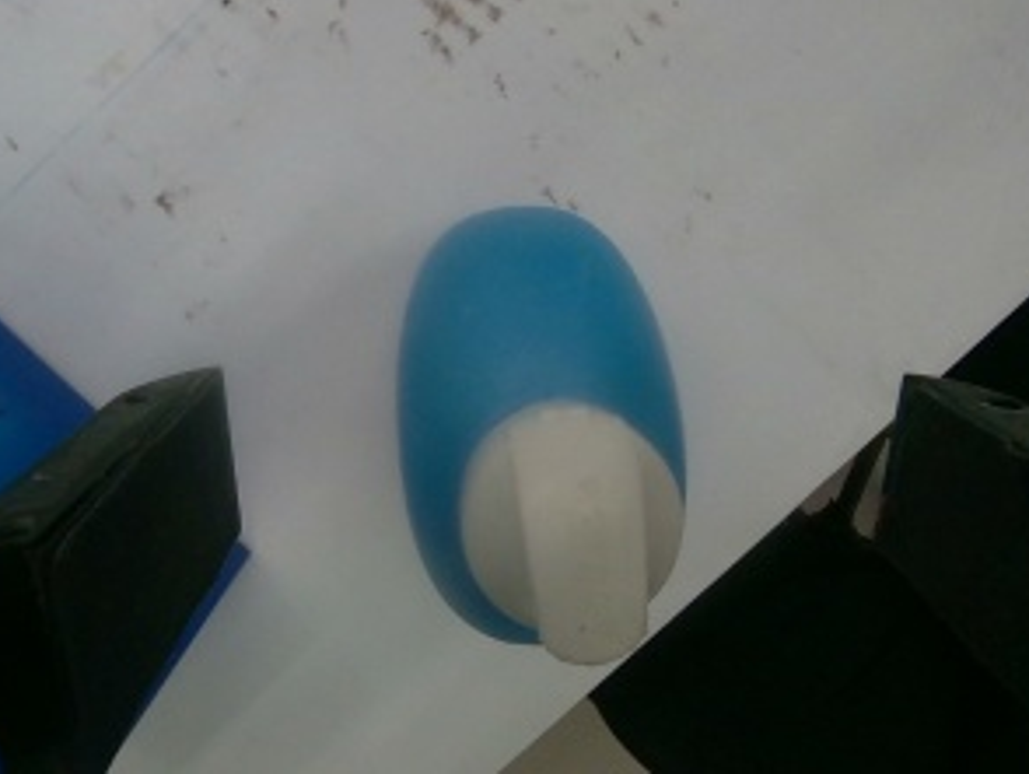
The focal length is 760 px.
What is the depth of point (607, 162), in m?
0.290
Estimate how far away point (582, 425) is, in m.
0.110
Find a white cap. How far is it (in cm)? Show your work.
Pixel: (575, 506)
Edges: (480, 445), (653, 593)
Span in pixels = sqrt((653 - 480)**2 + (593 - 445)**2) = 228 px
Physical span ~ 3.2 cm
Distance from the camera = focal length * physical span / span in pixels = 760 * 3.2 / 228 = 10.7 cm
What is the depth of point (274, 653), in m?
0.306
